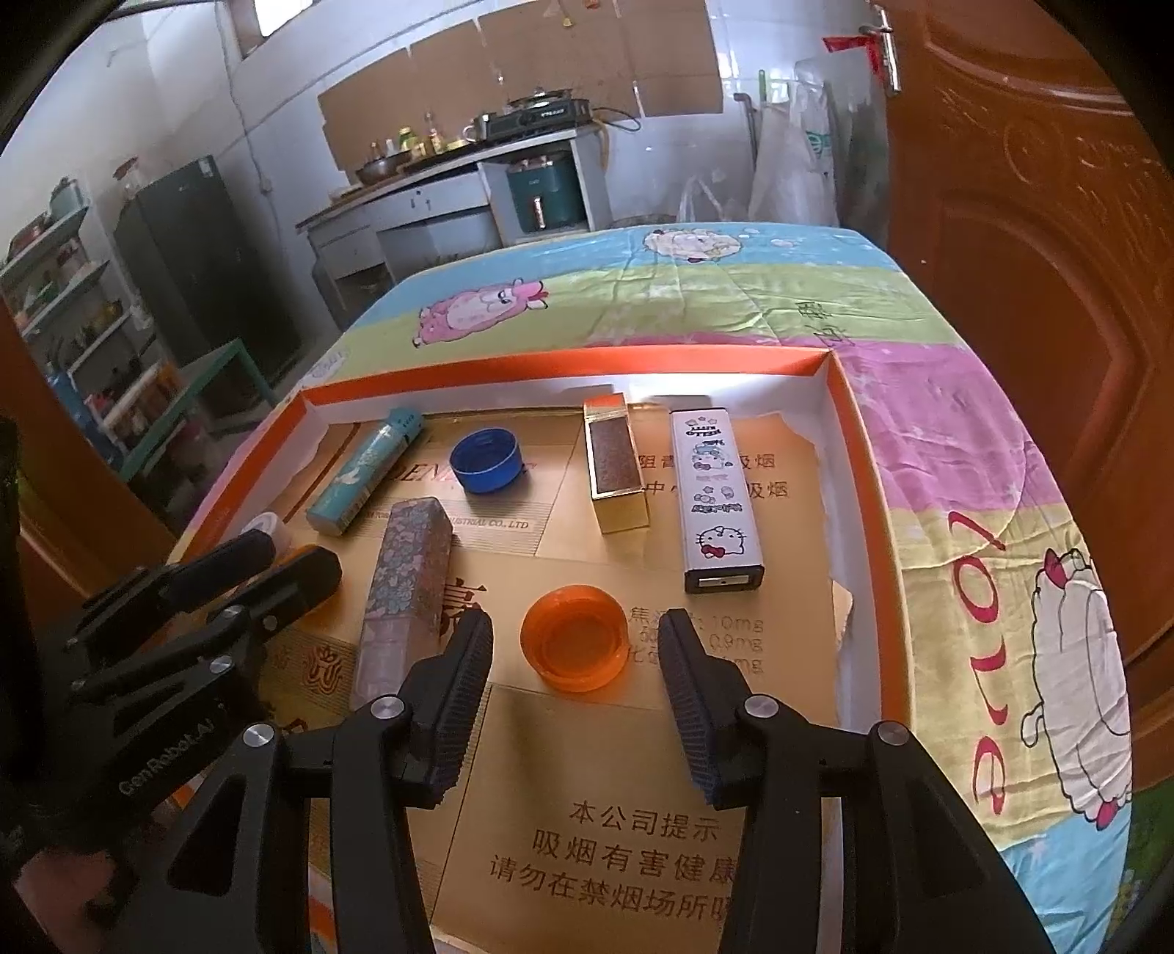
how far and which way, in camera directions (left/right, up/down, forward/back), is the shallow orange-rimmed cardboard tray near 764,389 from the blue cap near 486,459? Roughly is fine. Right 5 inches / up 1 inch / back 1 inch
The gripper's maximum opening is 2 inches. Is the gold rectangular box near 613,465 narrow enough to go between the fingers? Yes
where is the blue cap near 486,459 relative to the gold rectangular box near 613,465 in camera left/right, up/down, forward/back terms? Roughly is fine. Left 2 inches / up 0 inches / forward 1 inch
